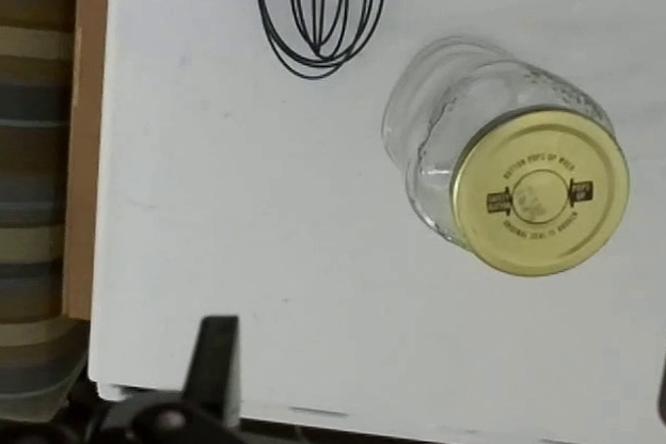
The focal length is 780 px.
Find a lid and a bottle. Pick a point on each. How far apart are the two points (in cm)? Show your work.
Lid: at (542, 178), depth ≈ 29.8 cm
Bottle: at (500, 139), depth ≈ 29.4 cm
Difference in the image plane ≈ 2.2 cm
Depth difference = 29.8 − 29.4 = 0.4 cm
Total distance = √(difference in the image plane² + depth difference²) = √(2.2² + 0.4²) = 2.2 cm
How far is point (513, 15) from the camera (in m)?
0.443
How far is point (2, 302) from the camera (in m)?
0.562
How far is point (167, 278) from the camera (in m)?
0.505
